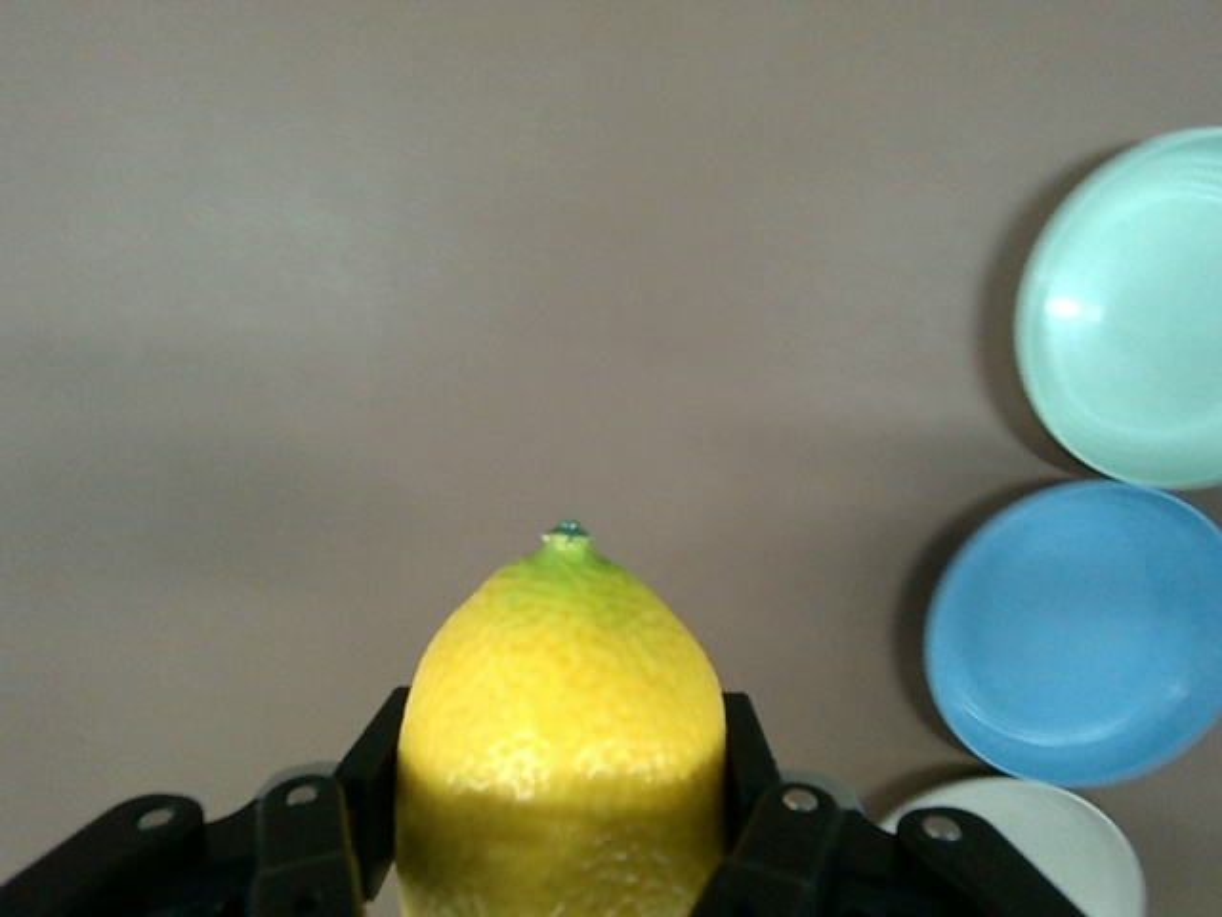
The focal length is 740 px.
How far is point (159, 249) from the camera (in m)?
0.424
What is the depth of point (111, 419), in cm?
44.3
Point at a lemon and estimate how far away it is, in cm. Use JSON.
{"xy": [562, 740], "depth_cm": 10.9}
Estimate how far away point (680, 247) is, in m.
0.429
